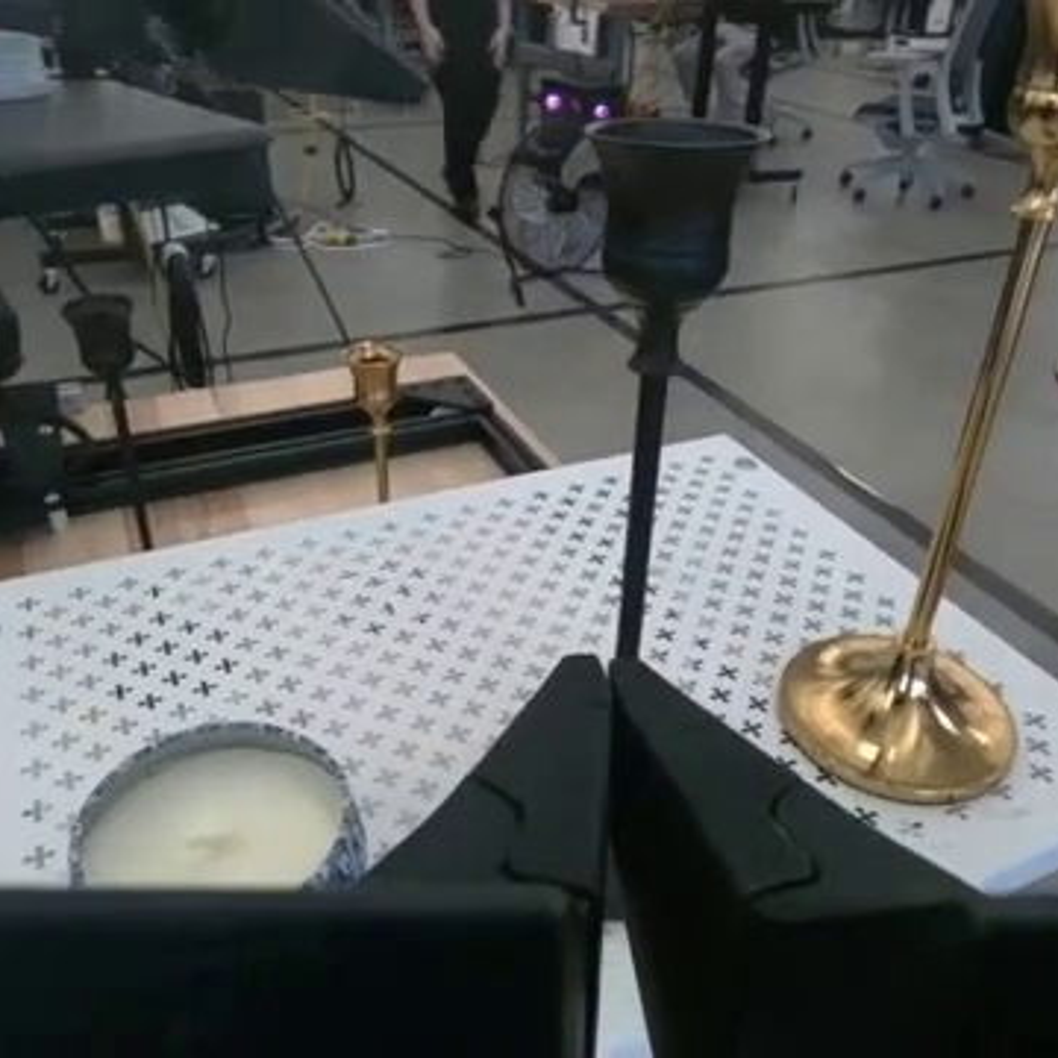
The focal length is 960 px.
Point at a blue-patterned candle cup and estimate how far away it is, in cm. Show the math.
Location: (224, 806)
Edges: (83, 805), (354, 805)
Size in the image = 354 − 83 = 271 px
Actual size ≈ 5.8 cm
Distance = focal length × actual size ÷ size in the image = 960 × 5.8 ÷ 271 = 20.5 cm
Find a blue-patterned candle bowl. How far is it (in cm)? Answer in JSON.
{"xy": [177, 747], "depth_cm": 22.3}
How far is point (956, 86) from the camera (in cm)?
452.2
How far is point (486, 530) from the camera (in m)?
0.365
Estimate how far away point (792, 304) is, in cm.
334.5
